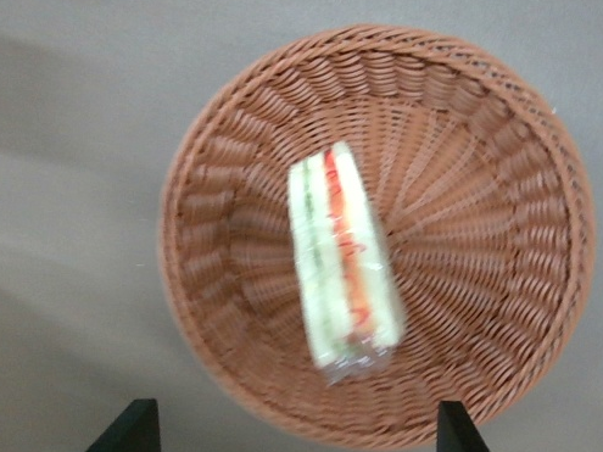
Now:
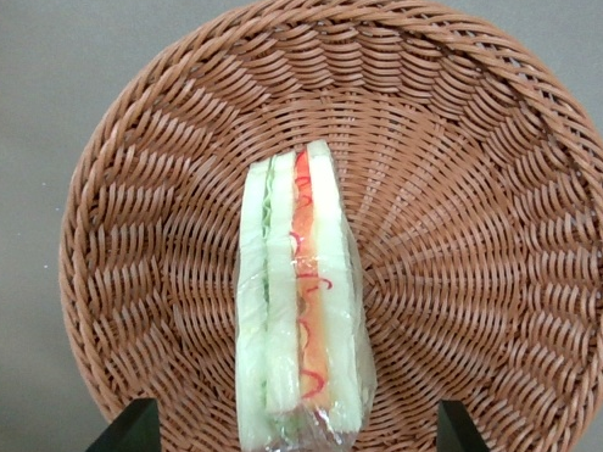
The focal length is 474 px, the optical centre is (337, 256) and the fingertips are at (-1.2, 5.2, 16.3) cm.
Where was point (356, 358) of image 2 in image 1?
[389, 297]
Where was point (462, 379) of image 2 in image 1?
[474, 312]
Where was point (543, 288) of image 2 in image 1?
[529, 232]
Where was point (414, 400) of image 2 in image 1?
[439, 332]
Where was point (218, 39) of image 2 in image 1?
[258, 78]
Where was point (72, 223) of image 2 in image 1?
[167, 228]
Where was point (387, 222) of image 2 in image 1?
[400, 197]
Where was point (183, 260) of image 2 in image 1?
[244, 246]
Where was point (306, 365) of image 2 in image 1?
[353, 305]
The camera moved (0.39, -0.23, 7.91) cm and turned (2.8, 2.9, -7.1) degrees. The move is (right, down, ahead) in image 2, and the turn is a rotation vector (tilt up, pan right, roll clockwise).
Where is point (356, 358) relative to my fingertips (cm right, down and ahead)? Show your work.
Match in image 1: (389, 297)
Lens distortion: small
Corrected for the turn = (389, 297) rotated by (-2.8, -2.9, 7.1) degrees = (358, 325)
Parallax in y = 325 - 358 = -33 px
Pixels from centre = 325 - 256 = 69 px
Depth = (focal length * move down - pixels from centre * move ahead) / parallax = (474 * (-0.23) - 69 * 7.91) / (-33) = (-109.02 - 545.79) / (-33) = -654.81 / (-33) = 19.8 cm
Right of the camera = (x - centre x) * depth / focal length = (356 - 337) * 19.8 / 474 = 0.8 cm
Down from the camera = (y - centre y) * depth / focal length = (358 - 256) * 19.8 / 474 = 4.3 cm
Offset = (right, down, depth) - fingertips = (0.8, 4.3, 19.8) - (-1.2, 5.2, 16.3) = (2.0, -0.9, 3.5) cm
If I closed now, would that point be between the fingertips? no
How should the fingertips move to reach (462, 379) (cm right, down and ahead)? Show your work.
Match in image 1: (474, 312)
Lens distortion: small
Corrected for the turn = (474, 312) rotated by (-2.8, -2.9, 7.1) degrees = (440, 350)
Parallax in y = 350 - 379 = -29 px
Pixels from centre = 350 - 256 = 94 px
Depth = (focal length * move down - pixels from centre * move ahead) / parallax = (474 * (-0.23) - 94 * 7.91) / (-29) = (-109.02 - 743.54) / (-29) = -852.56 / (-29) = 29.4 cm
Right of the camera = (x - centre x) * depth / focal length = (462 - 337) * 29.4 / 474 = 7.8 cm
Down from the camera = (y - centre y) * depth / focal length = (379 - 256) * 29.4 / 474 = 7.6 cm
Offset = (right, down, depth) - fingertips = (7.8, 7.6, 29.4) - (-1.2, 5.2, 16.3) = (9.0, 2.4, 13.1) cm
If I closed now, would that point be between the fingertips? no
